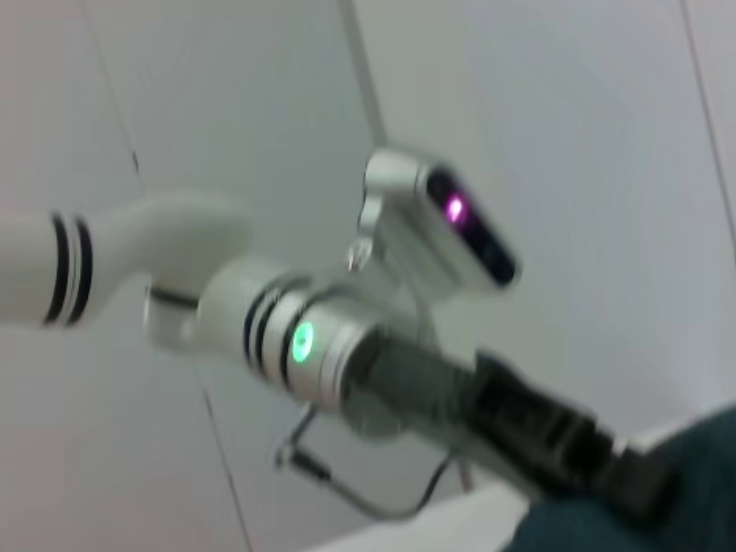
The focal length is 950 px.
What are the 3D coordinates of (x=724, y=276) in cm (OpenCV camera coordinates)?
(26.7, 0.1, 71.7)

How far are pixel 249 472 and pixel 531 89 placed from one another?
2.611 ft

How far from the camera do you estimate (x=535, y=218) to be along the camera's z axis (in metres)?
0.982

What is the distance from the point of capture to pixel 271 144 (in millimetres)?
1405

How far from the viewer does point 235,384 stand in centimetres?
143.7

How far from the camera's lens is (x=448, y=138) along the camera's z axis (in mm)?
1139

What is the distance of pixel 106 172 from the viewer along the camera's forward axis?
1.387 metres

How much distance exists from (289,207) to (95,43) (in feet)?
1.157

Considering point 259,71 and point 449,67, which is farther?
point 259,71

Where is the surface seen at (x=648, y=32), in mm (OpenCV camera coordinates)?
(208, -180, 714)

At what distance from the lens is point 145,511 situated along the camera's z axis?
1435 millimetres

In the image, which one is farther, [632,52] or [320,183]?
[320,183]

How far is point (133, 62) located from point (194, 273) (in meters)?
0.944

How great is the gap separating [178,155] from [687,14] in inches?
34.61

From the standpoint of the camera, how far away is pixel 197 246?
509 mm

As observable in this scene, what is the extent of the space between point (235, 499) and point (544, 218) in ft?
2.418

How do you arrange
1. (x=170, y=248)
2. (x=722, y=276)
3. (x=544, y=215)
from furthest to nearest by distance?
(x=544, y=215) > (x=722, y=276) > (x=170, y=248)

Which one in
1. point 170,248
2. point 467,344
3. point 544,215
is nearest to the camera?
point 170,248

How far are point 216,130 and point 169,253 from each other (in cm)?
92.1

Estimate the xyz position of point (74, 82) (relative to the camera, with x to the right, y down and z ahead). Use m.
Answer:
(-0.413, -0.272, 1.368)

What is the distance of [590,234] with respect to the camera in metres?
0.886

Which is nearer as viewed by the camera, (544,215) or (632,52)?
(632,52)

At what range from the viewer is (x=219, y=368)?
1.431 meters
